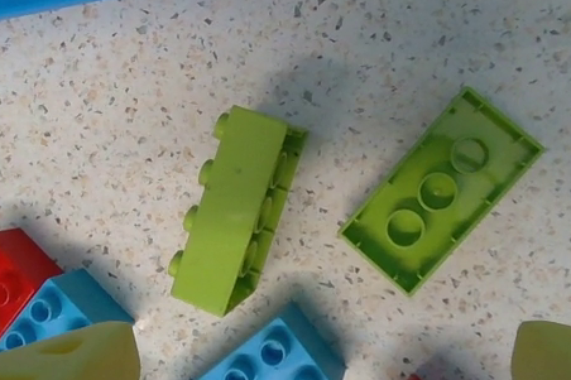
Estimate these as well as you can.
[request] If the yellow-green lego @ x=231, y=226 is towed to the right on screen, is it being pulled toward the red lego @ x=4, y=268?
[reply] no
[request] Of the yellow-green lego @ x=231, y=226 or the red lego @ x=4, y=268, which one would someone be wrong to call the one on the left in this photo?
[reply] the yellow-green lego
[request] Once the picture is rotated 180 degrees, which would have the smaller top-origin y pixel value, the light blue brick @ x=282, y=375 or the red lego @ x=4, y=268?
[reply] the light blue brick
